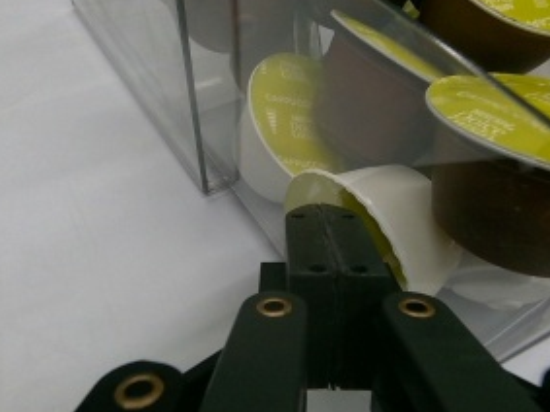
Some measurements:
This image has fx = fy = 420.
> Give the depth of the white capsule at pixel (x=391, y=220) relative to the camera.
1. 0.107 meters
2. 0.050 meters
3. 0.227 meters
1
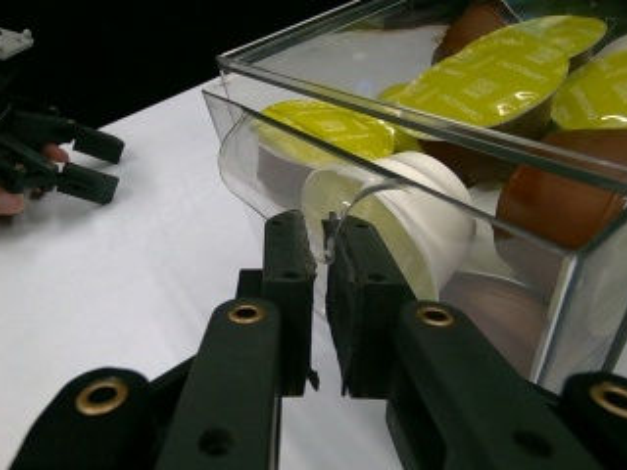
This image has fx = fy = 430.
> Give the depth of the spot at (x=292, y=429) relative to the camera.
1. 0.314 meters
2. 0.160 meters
2
